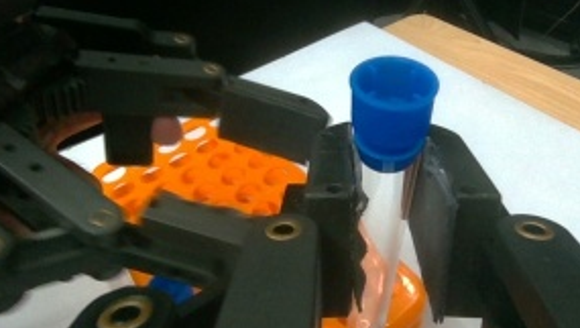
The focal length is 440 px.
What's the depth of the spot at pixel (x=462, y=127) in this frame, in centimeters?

38.5 centimeters

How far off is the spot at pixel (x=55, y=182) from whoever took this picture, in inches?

4.6 inches

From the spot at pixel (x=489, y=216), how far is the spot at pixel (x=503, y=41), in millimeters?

1634 millimeters

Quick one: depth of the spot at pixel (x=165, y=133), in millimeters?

195 millimeters

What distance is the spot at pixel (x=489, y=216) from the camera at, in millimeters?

70 millimeters

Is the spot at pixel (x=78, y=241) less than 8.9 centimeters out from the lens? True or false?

false

